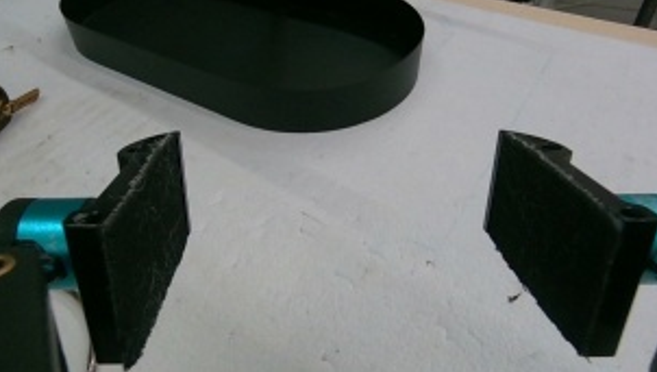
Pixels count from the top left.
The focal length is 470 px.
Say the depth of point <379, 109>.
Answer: 11 in
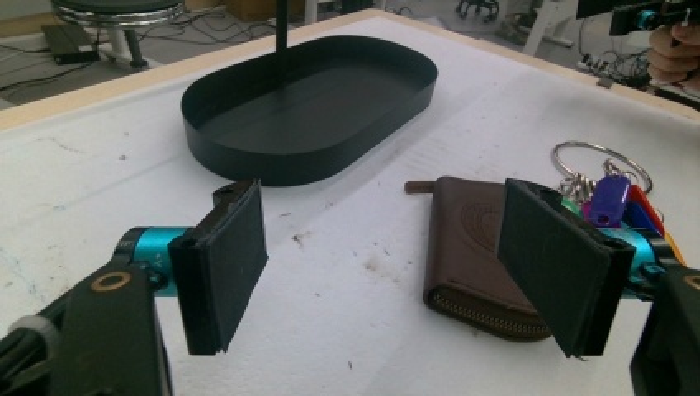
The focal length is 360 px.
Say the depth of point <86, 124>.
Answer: 12 in
